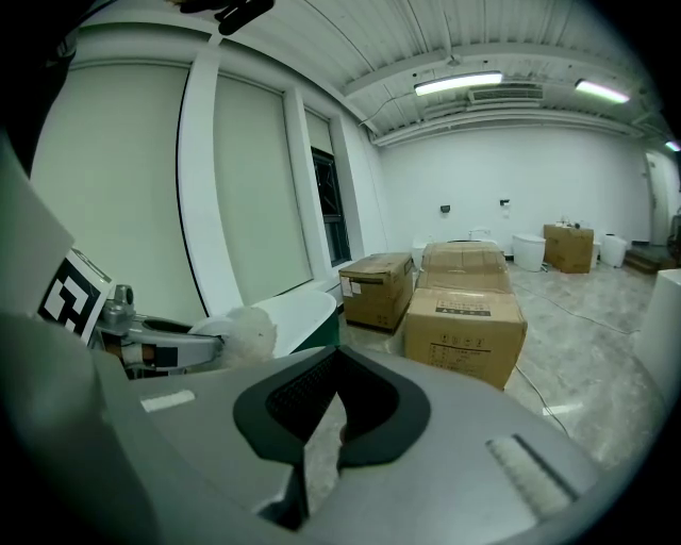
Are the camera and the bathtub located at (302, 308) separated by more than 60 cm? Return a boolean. True
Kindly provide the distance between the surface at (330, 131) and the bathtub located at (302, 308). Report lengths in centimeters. 243.2
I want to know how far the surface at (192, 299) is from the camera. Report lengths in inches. 32.2
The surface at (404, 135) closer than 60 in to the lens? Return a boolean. False
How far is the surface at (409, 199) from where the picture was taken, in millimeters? 2790
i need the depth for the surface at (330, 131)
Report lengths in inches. 74.2
